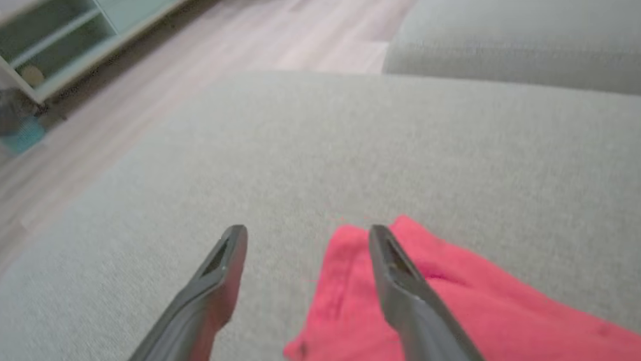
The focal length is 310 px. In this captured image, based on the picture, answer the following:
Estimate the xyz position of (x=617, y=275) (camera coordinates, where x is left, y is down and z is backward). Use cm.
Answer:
(-16.9, 5.4, -17.8)

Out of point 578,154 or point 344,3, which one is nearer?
point 578,154

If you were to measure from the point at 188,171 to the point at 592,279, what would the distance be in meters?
0.366

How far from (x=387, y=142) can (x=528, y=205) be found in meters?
0.129

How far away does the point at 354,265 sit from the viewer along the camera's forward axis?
0.185m

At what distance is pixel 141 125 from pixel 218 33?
82.7 centimetres

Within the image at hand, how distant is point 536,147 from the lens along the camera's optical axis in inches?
10.37

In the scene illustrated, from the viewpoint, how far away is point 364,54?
1260 mm

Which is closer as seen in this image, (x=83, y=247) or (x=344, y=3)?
(x=83, y=247)

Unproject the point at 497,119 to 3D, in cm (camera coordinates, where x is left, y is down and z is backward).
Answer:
(-16.1, -5.5, -29.9)

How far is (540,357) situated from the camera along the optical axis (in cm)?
12.8

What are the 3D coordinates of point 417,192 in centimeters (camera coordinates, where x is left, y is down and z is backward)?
(-7.7, 1.0, -25.4)

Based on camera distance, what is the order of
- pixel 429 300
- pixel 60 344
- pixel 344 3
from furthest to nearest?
pixel 344 3, pixel 60 344, pixel 429 300

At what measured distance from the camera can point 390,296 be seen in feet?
0.277

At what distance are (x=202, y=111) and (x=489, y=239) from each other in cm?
40.8

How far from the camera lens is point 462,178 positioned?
255 mm

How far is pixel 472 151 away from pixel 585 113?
10.5 centimetres

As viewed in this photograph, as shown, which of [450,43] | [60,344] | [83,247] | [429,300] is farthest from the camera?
[450,43]

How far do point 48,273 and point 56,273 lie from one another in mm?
14

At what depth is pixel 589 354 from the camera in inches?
4.89

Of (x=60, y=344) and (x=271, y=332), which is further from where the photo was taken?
(x=60, y=344)

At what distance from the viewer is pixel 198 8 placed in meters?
2.338

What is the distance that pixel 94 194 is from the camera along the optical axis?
1.282 ft
